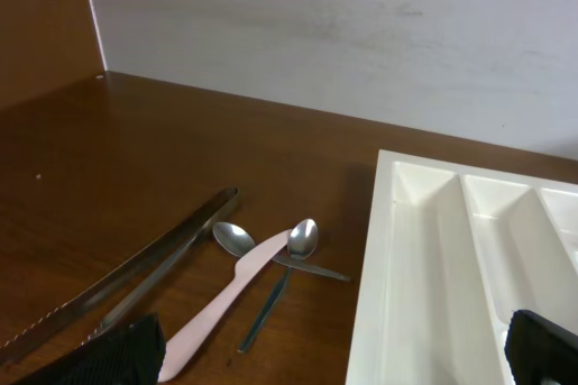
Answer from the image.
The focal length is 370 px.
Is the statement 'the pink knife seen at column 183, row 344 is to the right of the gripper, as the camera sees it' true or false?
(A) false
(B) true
A

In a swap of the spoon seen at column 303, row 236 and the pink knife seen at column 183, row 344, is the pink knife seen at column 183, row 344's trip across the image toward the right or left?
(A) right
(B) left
A

